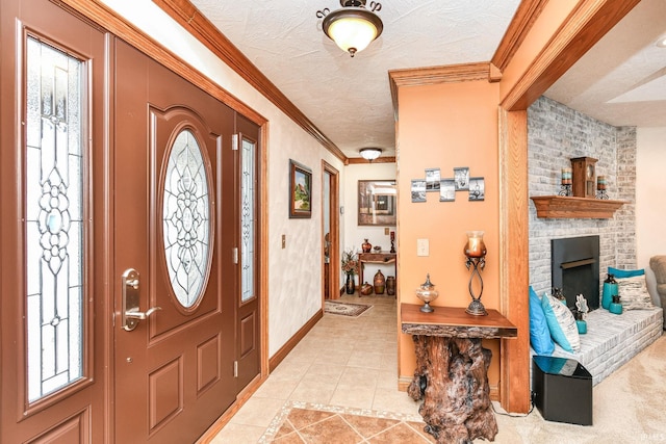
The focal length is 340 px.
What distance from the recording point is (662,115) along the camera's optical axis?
150 inches

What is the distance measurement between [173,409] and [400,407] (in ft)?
5.03

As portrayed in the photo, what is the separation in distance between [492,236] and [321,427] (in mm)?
1828

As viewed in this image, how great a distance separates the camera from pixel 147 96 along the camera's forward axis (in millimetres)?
1602

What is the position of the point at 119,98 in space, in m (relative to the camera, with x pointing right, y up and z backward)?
(-0.91, 0.53, -1.44)

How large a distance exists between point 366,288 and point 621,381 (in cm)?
364

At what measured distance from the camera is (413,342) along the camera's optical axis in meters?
2.67

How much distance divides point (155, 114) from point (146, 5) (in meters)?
0.50

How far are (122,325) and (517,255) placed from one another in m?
2.42

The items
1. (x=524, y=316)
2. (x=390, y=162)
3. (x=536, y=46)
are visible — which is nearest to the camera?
(x=536, y=46)

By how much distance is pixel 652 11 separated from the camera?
192 cm

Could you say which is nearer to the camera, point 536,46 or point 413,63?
point 536,46

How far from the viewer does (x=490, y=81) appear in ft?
8.36

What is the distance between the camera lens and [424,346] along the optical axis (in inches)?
95.2

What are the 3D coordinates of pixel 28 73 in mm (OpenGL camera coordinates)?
(-1008, 493, -1117)

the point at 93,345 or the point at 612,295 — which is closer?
the point at 93,345

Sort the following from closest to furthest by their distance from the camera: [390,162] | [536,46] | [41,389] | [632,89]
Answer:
[41,389], [536,46], [632,89], [390,162]

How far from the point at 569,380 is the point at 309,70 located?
9.33 feet

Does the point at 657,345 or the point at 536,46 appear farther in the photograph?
the point at 657,345

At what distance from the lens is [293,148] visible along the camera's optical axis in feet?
11.9

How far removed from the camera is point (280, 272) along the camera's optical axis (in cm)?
326

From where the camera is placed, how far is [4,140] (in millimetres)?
1041

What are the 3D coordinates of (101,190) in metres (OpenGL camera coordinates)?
(-0.94, 0.13, -1.37)
